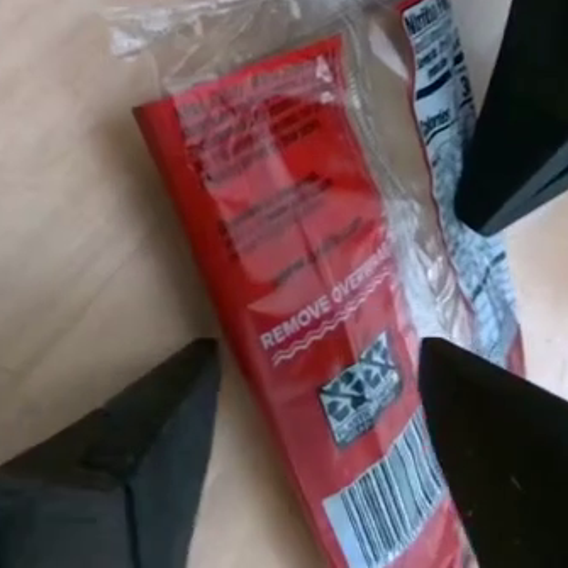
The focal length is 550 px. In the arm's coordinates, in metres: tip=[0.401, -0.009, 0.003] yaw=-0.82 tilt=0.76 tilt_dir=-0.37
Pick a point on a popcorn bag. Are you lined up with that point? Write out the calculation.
Popcorn bag: at (306, 126)
Where the gripper would land if it went straight down: (302, 356)
Offset right in the image ≈ 0.000 m
Offset up in the image ≈ 0.047 m
Image right, in the arm's axes = (cos(yaw), sin(yaw)) = (cos(-0.82), sin(-0.82)) = (0.682, -0.731)
Image up, in the arm's axes = (-sin(yaw), cos(yaw)) = (0.731, 0.682)
Move = offset right × image right + offset up × image up = 0.000 × (0.682, -0.731) + 0.047 × (0.731, 0.682) = (0.034, 0.032) m
New position = tip + move = (0.401, -0.009) + (0.034, 0.032) = (0.435, 0.023) m
Distance to move = √(0.034² + 0.032²) = 0.047 m
Lined up (within 0.02 m)? 0.047 ≥ 0.02, so no
